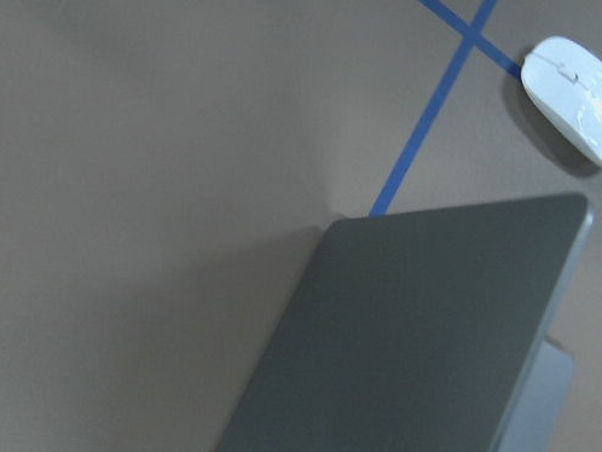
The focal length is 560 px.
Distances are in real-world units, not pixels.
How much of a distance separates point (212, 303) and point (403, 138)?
166 millimetres

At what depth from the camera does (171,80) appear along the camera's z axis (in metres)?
0.328

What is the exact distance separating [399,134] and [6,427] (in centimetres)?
28.7

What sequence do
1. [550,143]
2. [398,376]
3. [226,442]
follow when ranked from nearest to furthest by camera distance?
1. [398,376]
2. [226,442]
3. [550,143]

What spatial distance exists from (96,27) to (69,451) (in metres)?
0.235

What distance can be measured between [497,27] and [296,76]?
16.1 centimetres

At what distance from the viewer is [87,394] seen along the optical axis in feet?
1.011

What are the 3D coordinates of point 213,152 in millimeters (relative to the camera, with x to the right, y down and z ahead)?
(-52, -44, 334)

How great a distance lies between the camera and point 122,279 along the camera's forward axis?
0.316 m

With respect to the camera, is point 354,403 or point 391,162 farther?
point 391,162

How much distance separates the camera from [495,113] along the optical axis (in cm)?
39.8

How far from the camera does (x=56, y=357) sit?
304 mm

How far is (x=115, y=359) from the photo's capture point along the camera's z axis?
0.313m

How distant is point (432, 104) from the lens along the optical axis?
0.383m

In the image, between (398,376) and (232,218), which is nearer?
(398,376)

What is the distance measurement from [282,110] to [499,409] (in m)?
0.235

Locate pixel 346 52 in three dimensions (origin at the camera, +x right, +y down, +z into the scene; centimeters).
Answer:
(3.0, -11.4, 36.5)

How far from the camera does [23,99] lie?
0.304m

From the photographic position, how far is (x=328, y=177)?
1.172ft

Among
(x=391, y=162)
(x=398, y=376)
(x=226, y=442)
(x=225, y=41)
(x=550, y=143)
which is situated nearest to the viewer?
(x=398, y=376)

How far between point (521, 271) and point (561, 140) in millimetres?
270

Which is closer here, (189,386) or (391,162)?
(189,386)

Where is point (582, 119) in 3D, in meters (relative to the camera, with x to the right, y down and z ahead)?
(0.199, -0.076, 0.396)
